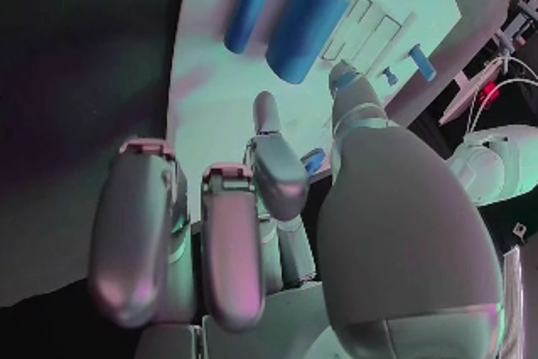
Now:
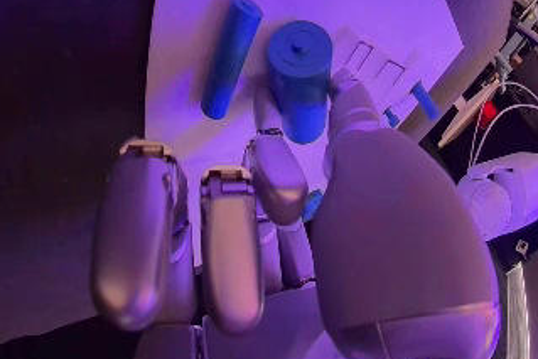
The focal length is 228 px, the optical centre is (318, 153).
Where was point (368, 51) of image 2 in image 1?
[368, 5]
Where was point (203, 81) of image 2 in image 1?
[227, 21]
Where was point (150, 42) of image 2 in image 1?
out of view
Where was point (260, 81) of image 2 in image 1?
[274, 26]
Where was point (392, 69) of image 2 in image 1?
[389, 25]
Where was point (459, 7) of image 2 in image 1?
out of view
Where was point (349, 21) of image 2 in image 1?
out of view
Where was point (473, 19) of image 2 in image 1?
out of view
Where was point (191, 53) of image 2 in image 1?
out of view
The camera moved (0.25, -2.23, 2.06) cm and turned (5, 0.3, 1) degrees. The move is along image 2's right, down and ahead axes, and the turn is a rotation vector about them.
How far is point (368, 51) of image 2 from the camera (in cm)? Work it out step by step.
In image 1: (368, 5)
Lens distortion: too large to triangulate
Estimated depth ≈ 14.9 cm
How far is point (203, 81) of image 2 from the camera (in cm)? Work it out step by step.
In image 1: (227, 21)
Lens distortion: too large to triangulate
Estimated depth ≈ 10.5 cm
